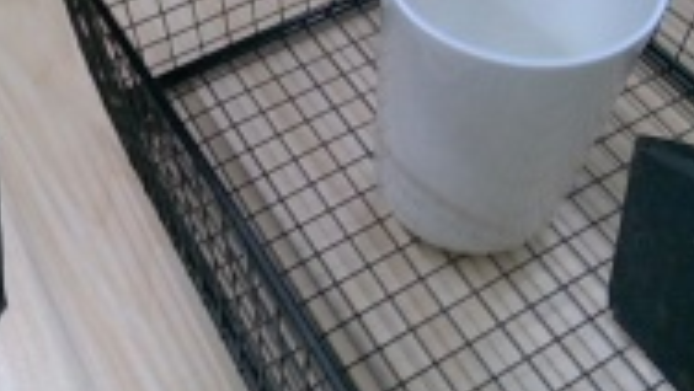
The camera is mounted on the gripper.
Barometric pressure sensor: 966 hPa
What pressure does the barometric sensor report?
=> 966 hPa
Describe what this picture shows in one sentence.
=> A plain white cup stands in a black wire mesh basket on a pale wooden surface, with a dark object at the right edge.
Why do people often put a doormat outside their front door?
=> So that people can wipe dirt off their shoes before going inside.
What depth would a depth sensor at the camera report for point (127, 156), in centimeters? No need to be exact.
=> Estimated at 30cm.
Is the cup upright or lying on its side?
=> The cup is standing upright.
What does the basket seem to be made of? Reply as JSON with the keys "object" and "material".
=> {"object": "basket", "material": "metal wire"}
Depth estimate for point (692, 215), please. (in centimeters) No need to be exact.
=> The depth is 9cm.
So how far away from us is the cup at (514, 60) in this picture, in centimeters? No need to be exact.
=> 19cm from the camera.
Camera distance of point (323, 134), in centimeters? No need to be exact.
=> Roughly 31cm.
